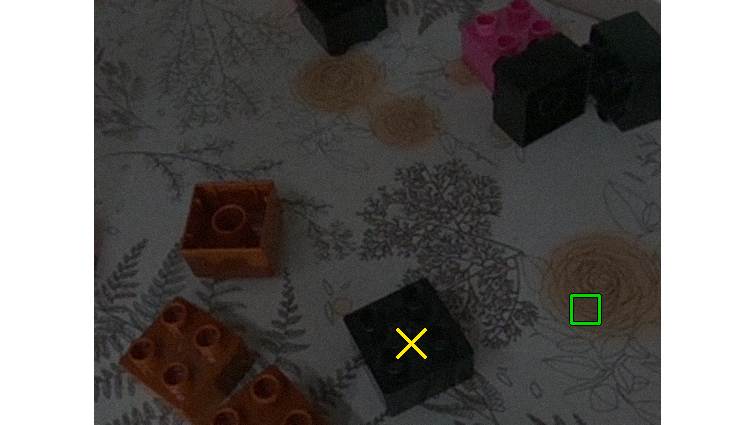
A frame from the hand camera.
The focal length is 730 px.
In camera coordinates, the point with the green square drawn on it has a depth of 10.1 inches.
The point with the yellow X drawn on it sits 9.2 inches from the camera.
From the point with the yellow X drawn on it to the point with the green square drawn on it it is 2.5 inches.
